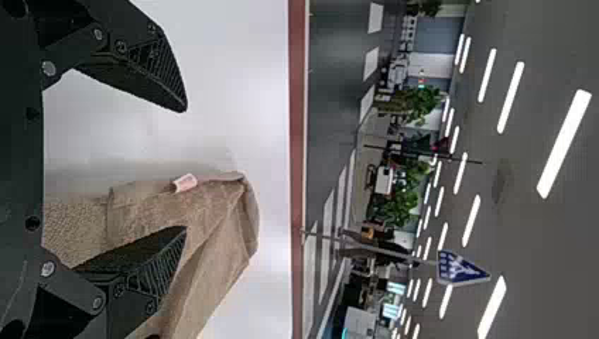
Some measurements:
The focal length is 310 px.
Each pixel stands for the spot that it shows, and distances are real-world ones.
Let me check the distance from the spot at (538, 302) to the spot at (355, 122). 4.04 metres
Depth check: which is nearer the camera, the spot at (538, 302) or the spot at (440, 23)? The spot at (538, 302)
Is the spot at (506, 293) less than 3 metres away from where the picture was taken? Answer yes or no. No
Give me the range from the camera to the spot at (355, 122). 6.19 metres
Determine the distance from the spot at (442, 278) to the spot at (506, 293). 1.94 metres
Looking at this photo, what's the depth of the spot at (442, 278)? 2.94 metres
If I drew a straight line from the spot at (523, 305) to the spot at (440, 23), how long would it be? 11.85 metres
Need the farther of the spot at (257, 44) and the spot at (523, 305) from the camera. The spot at (523, 305)
